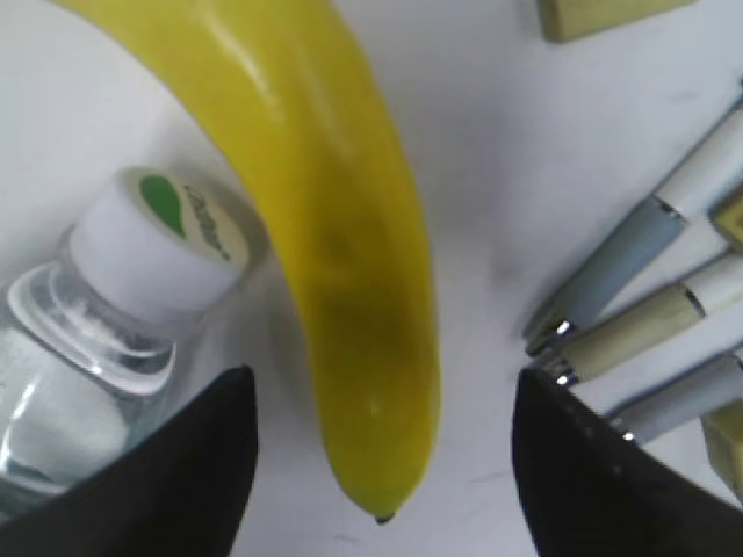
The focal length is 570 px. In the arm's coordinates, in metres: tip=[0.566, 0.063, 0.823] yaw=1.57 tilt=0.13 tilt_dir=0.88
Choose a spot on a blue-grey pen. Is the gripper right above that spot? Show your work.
Blue-grey pen: at (711, 171)
Spot straight below the gripper: (365, 298)
Offset right in the image ~ 0.096 m
Offset up in the image ~ 0.036 m
Image right, in the arm's axes = (cos(yaw), sin(yaw)) = (cos(1.57), sin(1.57)) = (0.001, 1.000)
Image up, in the arm's axes = (-sin(yaw), cos(yaw)) = (-1.000, 0.001)
Move = offset right * image right + offset up * image up = 0.096 * (0.001, 1.000) + 0.036 * (-1.000, 0.001) = (-0.036, 0.096) m
Target = tip + move = (0.566, 0.063) + (-0.036, 0.096) = (0.530, 0.159) m
Length of the move = sqrt((-0.036)**2 + 0.096**2) = 0.103 m
Lined up (within 0.02 m)? 0.103 >= 0.02, so no
